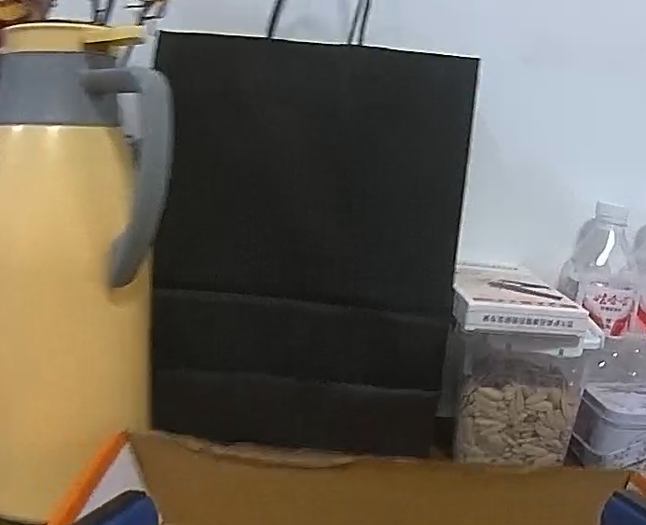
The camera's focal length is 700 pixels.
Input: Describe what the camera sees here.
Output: A black paper bag stands against a pale wall, with a yellow jug with a grey handle to its left. To its right are a clear container of seeds or nuts with a flat box on top, and plastic bottles with red and white labels. The edge of an open cardboard box runs across the foreground.
Input: Less than 36 inches from the camera: is that where the yellow jug @ x=48, y=309 is?
Output: Yes.
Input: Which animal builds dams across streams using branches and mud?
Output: The beaver builds dams out of branches and mud.
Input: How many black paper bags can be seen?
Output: There is one black paper bag.
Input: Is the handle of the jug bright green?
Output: No, the jug's handle is grey.
